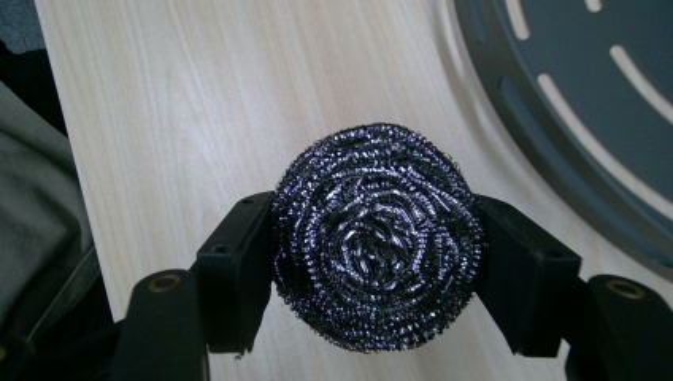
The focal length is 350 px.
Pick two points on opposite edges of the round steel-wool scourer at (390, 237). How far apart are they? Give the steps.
Physical size ≈ 4.5 cm
Edges: (278, 242), (481, 233)
Size in pixels = √((481 - 278)² + (242 - 233)²) = 203 px
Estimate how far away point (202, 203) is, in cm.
19.3
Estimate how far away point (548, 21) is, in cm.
18.5
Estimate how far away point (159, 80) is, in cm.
20.0
